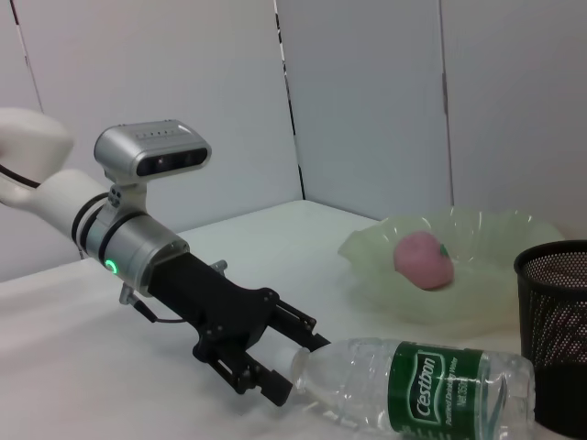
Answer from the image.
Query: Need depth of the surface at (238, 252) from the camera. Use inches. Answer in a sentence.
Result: The depth of the surface at (238, 252) is 31.5 inches.
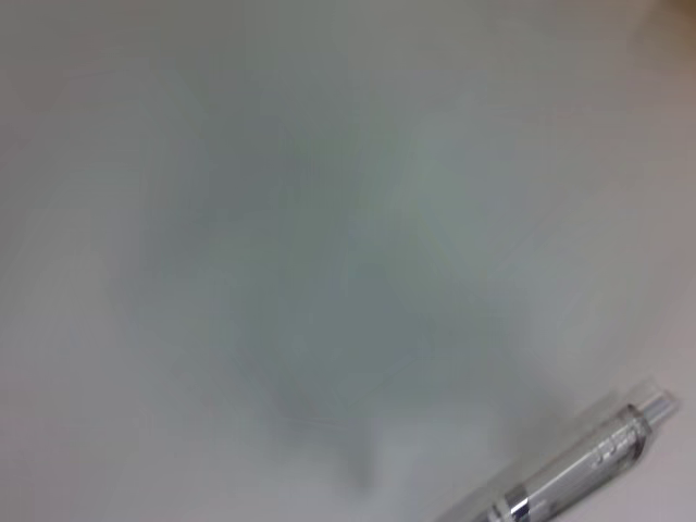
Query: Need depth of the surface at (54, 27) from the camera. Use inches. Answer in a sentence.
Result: The depth of the surface at (54, 27) is 8.8 inches.
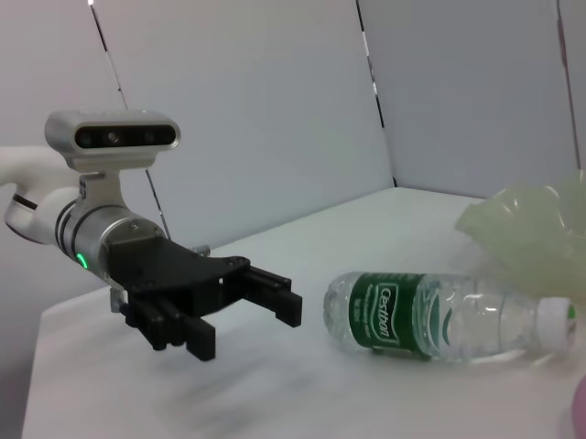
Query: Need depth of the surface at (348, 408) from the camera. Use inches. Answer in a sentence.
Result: The depth of the surface at (348, 408) is 15.1 inches.
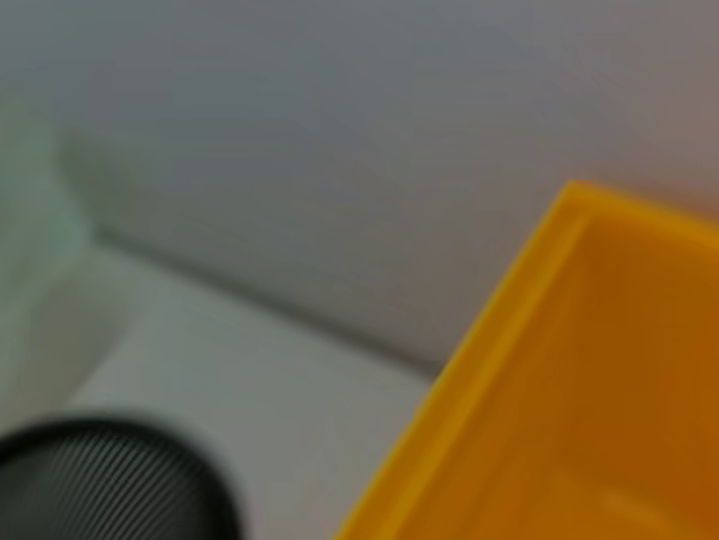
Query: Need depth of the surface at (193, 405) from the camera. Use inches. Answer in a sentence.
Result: The depth of the surface at (193, 405) is 17.0 inches.
